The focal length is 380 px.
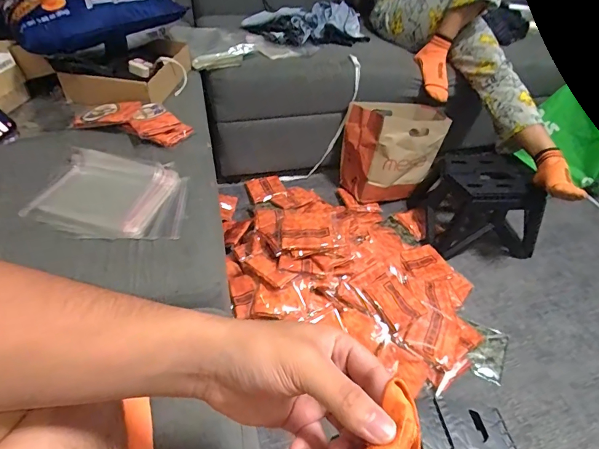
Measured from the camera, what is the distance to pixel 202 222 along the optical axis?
2.083 feet

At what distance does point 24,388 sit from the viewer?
0.768ft

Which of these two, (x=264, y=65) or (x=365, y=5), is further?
(x=365, y=5)

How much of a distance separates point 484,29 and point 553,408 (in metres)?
1.087

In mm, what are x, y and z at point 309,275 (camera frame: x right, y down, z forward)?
(24, 120, 897)

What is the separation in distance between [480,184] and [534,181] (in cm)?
14.5

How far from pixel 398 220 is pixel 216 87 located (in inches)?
27.59

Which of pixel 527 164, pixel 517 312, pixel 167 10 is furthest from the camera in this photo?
pixel 527 164

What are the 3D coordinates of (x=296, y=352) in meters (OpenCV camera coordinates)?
(-0.002, 0.076, 0.225)

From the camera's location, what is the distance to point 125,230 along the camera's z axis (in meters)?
0.607

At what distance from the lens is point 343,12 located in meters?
1.308

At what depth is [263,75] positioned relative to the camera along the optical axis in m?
1.144

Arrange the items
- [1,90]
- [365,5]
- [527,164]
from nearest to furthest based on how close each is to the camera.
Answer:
[1,90] < [527,164] < [365,5]

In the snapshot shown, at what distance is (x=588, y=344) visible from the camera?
3.230ft

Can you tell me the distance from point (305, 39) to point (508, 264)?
3.108ft

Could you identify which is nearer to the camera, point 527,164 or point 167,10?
point 167,10

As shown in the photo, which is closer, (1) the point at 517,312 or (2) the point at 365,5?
(1) the point at 517,312

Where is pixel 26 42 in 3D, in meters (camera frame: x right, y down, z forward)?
(-0.579, -0.386, 0.808)

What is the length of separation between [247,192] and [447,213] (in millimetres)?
640

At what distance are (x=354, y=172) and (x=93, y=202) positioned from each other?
2.791 feet

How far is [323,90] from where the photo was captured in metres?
1.175

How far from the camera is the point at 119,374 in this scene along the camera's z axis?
9.42 inches

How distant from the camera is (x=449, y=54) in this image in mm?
1220
